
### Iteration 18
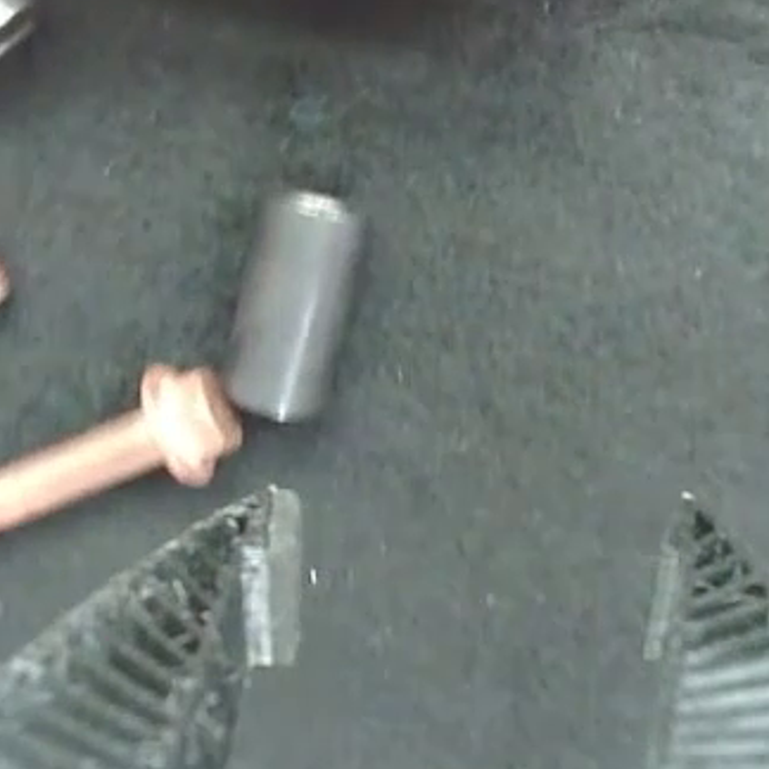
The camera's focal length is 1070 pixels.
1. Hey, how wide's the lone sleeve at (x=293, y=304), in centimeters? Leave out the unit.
1.8
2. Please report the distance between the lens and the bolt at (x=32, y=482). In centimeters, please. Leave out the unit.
18.5

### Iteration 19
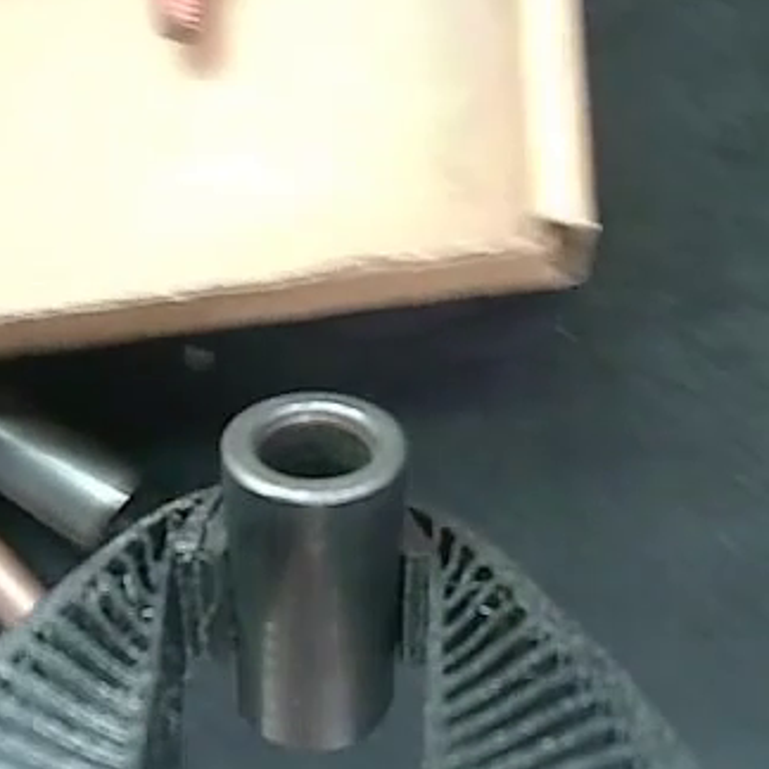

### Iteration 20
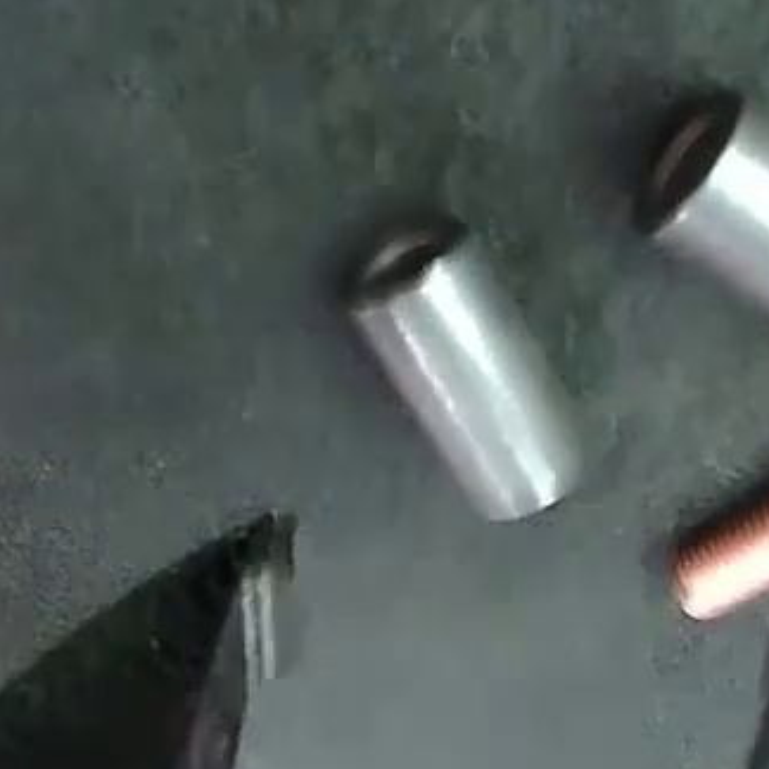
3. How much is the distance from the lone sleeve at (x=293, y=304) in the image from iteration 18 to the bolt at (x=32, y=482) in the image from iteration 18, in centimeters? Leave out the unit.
5.5
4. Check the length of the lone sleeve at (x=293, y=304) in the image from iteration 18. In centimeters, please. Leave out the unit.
3.9
